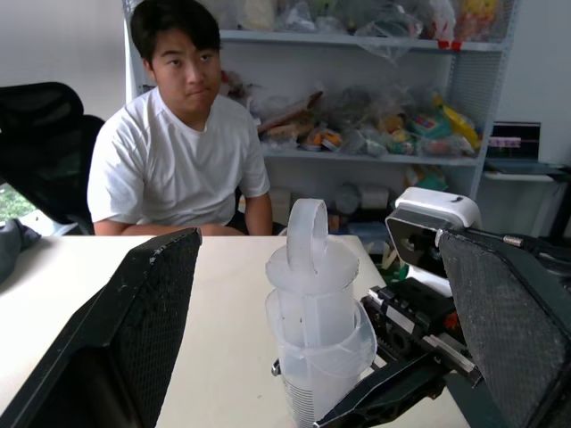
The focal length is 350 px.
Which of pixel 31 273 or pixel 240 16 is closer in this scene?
pixel 31 273

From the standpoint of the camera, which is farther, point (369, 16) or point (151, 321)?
point (369, 16)

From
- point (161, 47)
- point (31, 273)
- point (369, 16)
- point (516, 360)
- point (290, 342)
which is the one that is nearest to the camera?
point (516, 360)

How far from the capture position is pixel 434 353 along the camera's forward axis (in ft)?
0.593

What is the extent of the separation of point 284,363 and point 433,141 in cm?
153.4

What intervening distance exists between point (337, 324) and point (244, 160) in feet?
3.086

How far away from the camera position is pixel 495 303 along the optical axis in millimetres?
75

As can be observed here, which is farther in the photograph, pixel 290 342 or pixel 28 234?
pixel 28 234

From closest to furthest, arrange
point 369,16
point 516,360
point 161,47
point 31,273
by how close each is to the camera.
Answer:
point 516,360
point 31,273
point 161,47
point 369,16

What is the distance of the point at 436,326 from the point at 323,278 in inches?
2.74

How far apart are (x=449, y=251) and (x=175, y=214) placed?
957 mm

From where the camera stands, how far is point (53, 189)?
1054 mm

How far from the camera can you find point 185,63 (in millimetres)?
805

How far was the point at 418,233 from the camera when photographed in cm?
18.9

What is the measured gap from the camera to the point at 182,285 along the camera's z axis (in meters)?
0.086

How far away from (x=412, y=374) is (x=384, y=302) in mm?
40

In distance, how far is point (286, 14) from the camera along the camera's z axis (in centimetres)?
135.9

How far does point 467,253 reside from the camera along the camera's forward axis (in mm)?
86

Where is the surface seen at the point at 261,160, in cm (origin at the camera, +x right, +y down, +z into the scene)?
(-7.2, -18.7, 114.0)

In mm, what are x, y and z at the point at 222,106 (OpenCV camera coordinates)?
(-177, -323, 1008)

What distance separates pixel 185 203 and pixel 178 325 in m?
0.945

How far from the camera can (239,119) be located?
104.3 centimetres

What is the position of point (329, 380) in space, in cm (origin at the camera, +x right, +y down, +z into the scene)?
(2.2, 8.0, 17.2)
